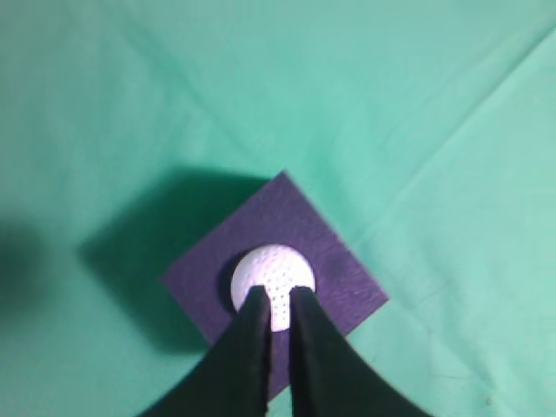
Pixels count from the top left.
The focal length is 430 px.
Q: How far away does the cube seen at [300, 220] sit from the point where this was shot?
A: 21.7 cm.
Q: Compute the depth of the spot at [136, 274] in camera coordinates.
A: 30.3 cm.
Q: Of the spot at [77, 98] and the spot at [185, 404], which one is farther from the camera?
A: The spot at [77, 98].
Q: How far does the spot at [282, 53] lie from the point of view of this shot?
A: 30.8 cm.
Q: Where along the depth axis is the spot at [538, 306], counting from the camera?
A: 29.2 cm.
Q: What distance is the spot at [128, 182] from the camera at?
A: 30.7 cm.
